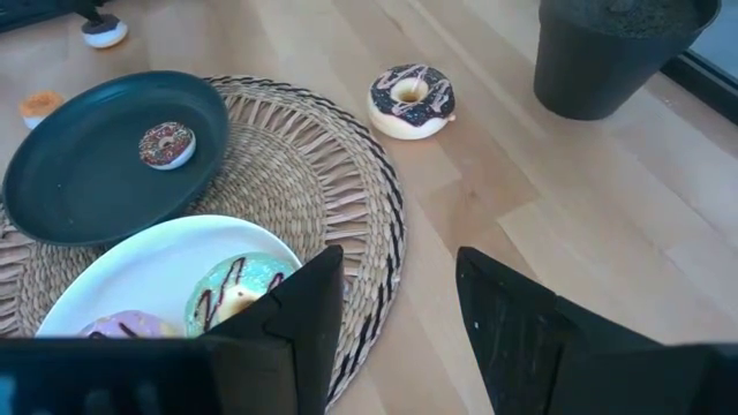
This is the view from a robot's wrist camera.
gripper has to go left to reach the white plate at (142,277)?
yep
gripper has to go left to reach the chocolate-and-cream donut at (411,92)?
nope
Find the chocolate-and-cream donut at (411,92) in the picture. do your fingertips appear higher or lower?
In the picture, the fingertips appear lower than the chocolate-and-cream donut at (411,92).
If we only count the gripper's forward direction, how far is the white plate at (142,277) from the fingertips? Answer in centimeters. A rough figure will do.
It's 15 cm.
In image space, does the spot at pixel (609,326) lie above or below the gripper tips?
In the 2D image, the spot at pixel (609,326) is below the gripper tips.
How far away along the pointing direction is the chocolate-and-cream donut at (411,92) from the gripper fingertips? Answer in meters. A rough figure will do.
It's 0.27 m.
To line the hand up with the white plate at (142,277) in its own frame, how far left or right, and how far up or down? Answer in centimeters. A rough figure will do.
The alignment correction needed for the white plate at (142,277) in gripper coordinates is 18 cm left and 10 cm down.
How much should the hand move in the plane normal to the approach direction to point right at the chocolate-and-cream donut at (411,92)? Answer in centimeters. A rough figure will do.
It's 3 cm right and 3 cm up in the gripper's frame.
